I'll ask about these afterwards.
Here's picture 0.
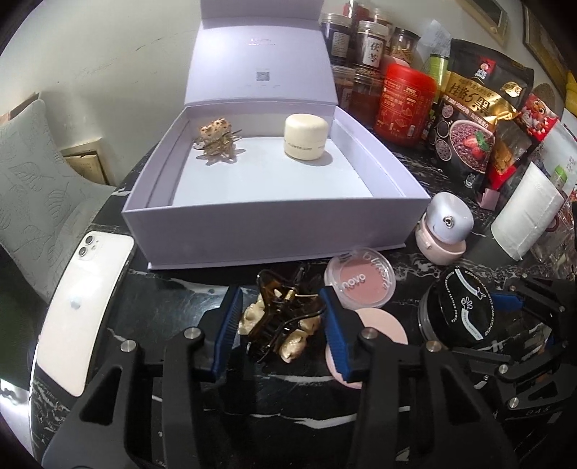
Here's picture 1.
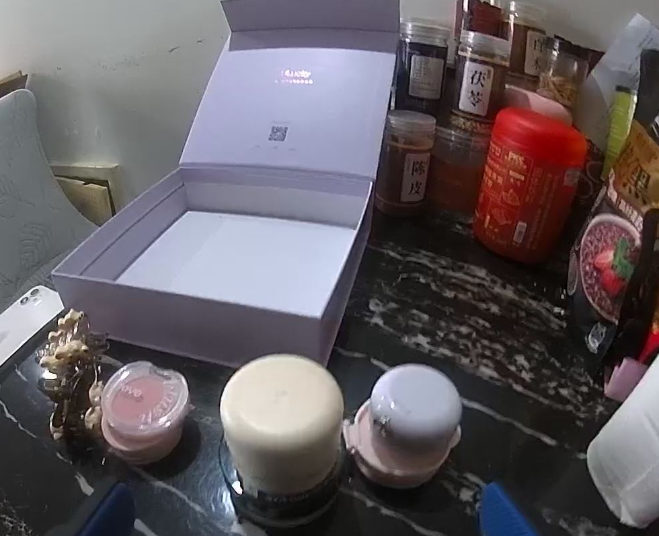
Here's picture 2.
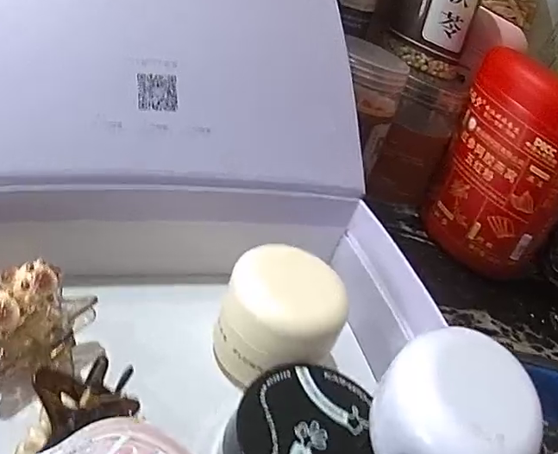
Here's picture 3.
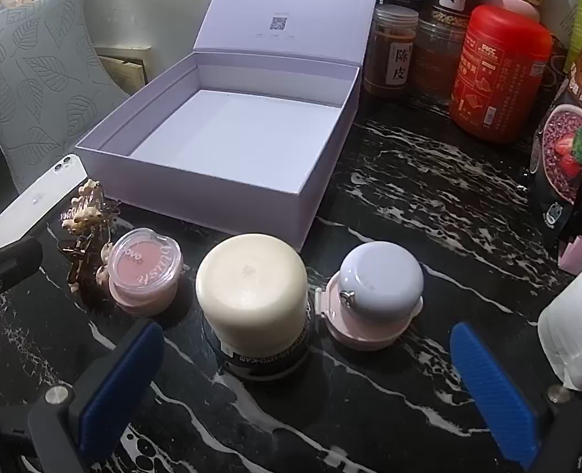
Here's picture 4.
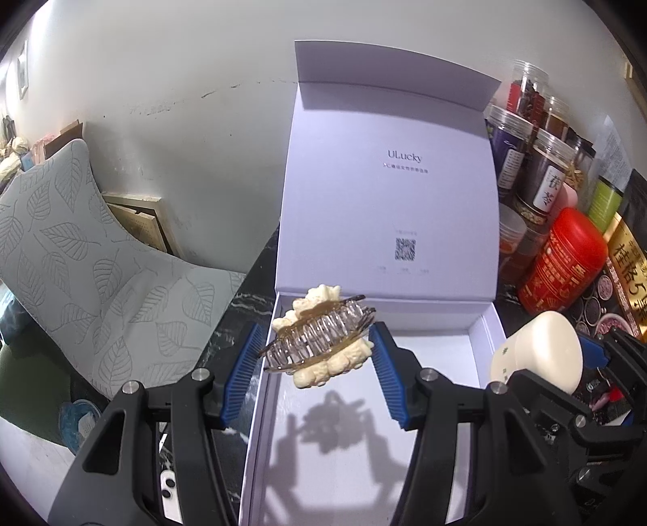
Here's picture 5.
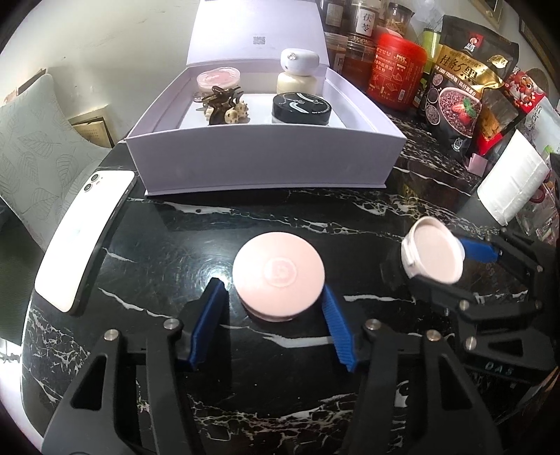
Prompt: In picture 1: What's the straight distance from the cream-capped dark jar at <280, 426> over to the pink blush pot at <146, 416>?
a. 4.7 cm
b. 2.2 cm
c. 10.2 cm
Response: c

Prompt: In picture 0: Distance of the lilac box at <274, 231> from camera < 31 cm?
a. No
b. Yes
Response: b

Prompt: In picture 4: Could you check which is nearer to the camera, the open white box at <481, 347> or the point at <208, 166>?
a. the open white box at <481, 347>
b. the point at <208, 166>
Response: a

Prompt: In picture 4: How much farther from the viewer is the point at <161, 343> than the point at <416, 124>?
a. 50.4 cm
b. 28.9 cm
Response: b

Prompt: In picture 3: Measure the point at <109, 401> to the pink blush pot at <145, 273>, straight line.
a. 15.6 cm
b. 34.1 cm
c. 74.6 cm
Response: a

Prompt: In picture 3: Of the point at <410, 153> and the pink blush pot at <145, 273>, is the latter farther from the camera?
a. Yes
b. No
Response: b

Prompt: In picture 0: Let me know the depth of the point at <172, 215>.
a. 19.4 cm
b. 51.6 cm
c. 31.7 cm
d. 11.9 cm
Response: d

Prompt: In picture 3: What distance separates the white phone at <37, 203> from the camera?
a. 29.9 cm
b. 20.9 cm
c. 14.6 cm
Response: a

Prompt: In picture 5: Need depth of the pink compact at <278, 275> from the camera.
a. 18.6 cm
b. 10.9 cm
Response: b

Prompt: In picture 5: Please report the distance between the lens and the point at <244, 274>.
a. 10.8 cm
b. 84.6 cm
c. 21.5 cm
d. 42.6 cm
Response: a

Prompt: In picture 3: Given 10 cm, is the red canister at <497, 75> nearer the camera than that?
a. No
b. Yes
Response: a

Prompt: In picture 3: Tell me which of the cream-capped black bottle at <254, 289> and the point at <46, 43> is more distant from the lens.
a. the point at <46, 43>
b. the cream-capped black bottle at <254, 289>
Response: a

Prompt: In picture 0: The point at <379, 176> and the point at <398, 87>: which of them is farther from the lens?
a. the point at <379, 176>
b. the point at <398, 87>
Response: b

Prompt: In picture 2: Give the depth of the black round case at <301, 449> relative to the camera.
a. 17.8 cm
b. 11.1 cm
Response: a

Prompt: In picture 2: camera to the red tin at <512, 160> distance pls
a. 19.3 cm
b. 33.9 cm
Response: b

